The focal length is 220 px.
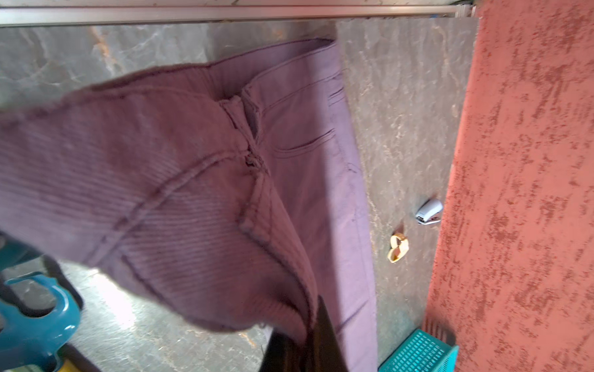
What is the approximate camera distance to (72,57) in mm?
163

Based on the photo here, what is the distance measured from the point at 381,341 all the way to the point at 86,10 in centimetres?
79.3

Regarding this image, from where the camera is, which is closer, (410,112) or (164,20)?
(164,20)

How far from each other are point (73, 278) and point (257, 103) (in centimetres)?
22.5

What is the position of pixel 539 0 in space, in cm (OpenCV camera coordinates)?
(38.9, -27.8, 34.4)

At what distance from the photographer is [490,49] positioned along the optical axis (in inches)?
16.31

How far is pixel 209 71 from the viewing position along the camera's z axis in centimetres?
20.4

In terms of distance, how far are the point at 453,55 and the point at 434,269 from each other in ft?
1.816

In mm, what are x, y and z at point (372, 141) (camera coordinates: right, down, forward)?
(121, -66, 350)

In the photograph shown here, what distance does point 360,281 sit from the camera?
0.436 m

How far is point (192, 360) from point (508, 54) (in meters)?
0.694

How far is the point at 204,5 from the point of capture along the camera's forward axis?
0.213 m

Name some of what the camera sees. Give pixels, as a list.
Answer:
- trousers (191,178)

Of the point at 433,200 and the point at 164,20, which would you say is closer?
the point at 164,20

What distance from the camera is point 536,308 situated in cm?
47.2

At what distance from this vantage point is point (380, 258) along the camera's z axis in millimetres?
475

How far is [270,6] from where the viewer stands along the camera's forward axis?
23.0 centimetres

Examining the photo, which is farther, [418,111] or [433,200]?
[433,200]
